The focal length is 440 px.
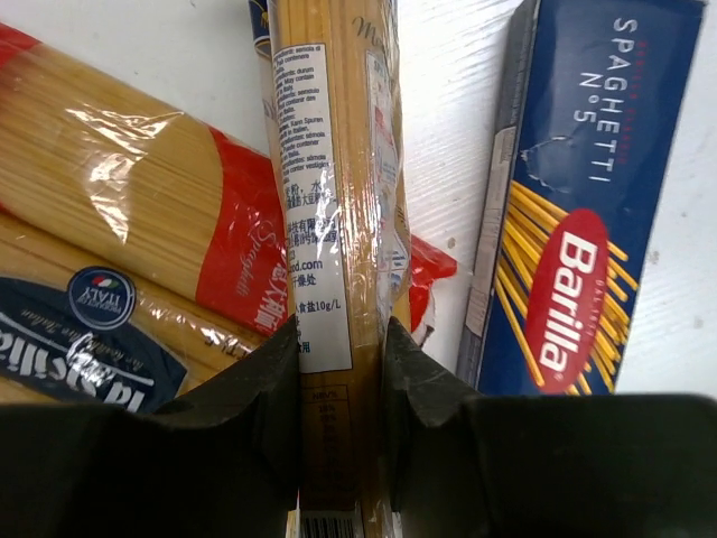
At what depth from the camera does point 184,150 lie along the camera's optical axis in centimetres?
19.4

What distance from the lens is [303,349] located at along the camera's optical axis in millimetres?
115

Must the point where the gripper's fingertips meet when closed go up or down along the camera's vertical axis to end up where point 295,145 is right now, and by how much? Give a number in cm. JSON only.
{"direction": "up", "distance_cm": 5.0}

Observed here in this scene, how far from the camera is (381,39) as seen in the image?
0.128 meters

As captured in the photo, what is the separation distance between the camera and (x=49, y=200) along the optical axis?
0.193m

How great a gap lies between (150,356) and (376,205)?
0.145m

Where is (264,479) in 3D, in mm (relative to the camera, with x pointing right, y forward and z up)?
(-17, 75, -35)

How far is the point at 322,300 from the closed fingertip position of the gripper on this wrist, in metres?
0.037

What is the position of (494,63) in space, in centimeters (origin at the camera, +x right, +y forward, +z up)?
(6.6, 21.7, 10.6)

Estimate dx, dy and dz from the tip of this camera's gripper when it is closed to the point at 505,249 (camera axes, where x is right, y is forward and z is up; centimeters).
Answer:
(7.1, 4.8, 2.8)

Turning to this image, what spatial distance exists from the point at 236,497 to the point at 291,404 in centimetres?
3.8

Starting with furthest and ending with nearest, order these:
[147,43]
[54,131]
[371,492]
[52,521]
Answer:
[147,43] > [54,131] > [371,492] > [52,521]

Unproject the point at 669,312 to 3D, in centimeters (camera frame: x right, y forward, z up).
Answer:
(16.7, 23.6, -2.0)

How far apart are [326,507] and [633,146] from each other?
18.6 cm

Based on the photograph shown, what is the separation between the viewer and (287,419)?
9.5 centimetres

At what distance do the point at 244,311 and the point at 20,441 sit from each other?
17.4cm

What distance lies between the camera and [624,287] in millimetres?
194

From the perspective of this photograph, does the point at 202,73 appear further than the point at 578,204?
Yes

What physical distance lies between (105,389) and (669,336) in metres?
0.291

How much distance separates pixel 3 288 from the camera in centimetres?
19.7

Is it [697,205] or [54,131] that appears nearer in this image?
[54,131]

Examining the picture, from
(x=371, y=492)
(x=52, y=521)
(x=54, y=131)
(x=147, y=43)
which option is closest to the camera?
(x=52, y=521)

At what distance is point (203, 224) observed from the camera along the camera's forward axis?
193mm

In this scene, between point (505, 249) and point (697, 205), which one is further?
point (697, 205)

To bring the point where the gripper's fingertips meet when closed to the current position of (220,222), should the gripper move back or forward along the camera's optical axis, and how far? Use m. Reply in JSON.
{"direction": "forward", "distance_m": 0.044}

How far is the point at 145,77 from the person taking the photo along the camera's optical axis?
0.215 metres

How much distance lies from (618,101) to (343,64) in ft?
0.442
